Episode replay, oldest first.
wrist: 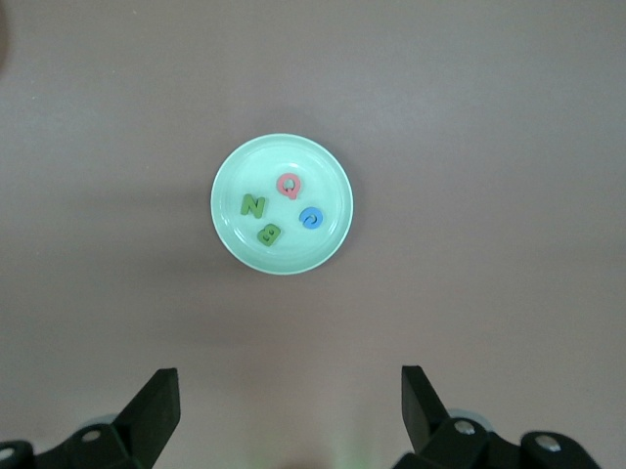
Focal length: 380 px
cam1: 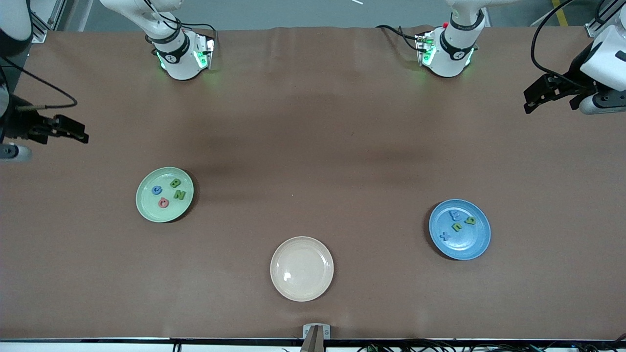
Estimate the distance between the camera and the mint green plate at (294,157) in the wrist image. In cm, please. 53.3
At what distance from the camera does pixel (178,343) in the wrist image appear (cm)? 60.6
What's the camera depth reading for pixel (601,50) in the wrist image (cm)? 50.1
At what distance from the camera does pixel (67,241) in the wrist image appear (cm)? 56.6
